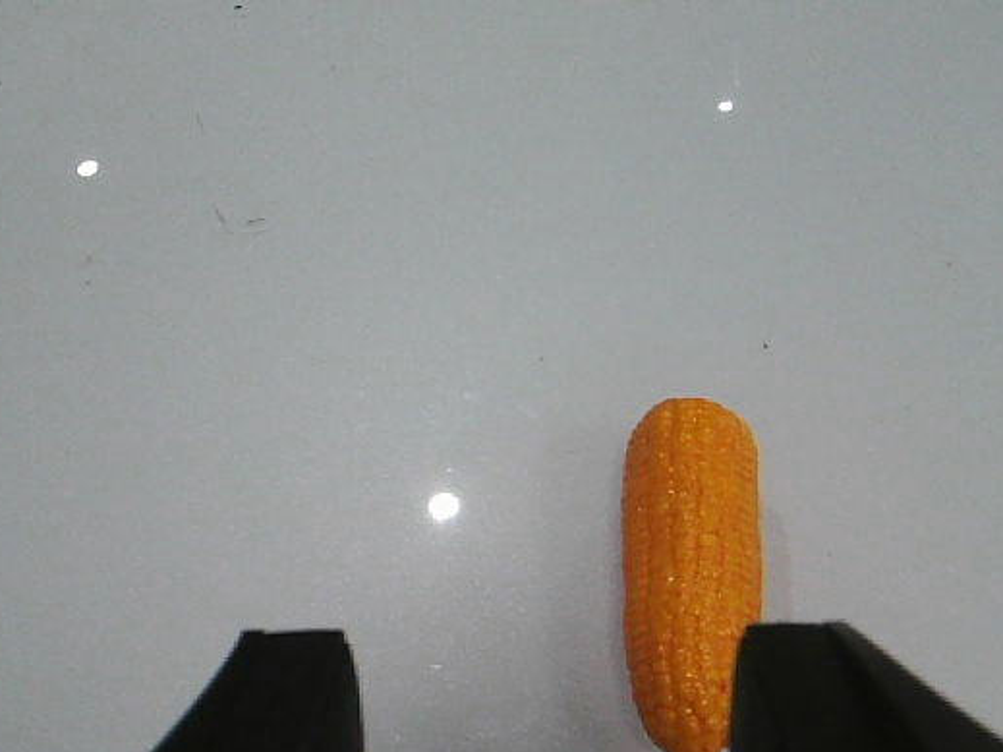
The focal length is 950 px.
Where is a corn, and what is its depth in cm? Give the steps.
Location: (692, 569)
Endpoints: (625, 585), (760, 585)
Size in the image = 760 - 625 = 135 px
Actual size: about 4.5 cm
Distance from the camera = focal length * actual size / size in the image = 950 * 4.5 / 135 = 31.7 cm
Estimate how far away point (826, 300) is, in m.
0.426
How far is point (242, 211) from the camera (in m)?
0.517
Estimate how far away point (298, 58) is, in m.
0.592
